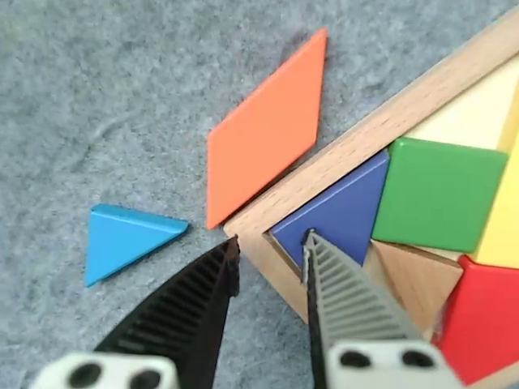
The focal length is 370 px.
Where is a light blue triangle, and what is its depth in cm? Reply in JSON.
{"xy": [126, 238], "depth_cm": 13.3}
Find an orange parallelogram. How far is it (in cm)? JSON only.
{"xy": [263, 130], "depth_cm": 11.8}
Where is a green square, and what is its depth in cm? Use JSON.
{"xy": [438, 194], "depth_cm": 12.0}
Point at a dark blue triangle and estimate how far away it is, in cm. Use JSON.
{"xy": [336, 214], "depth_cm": 12.6}
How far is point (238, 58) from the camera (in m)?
0.12
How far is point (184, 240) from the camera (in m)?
0.14
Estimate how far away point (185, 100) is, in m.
0.13
